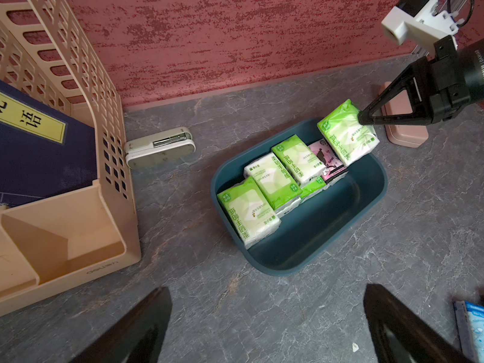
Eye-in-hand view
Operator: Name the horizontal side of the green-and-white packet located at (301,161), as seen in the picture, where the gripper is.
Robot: Left.
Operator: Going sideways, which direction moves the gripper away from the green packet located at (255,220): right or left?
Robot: Right.
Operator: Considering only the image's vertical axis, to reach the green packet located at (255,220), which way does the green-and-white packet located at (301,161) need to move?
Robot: Down.
